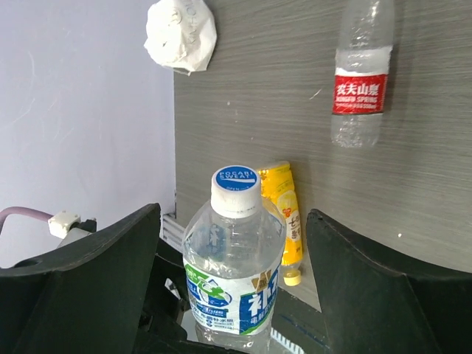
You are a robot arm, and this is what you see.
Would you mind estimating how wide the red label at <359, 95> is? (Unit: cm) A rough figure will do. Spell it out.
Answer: six centimetres
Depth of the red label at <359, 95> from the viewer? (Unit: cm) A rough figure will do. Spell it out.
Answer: thirty-five centimetres
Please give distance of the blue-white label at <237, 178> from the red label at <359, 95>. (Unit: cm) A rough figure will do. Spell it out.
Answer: twenty-four centimetres
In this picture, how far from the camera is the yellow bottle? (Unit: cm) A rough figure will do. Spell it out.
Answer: forty-seven centimetres
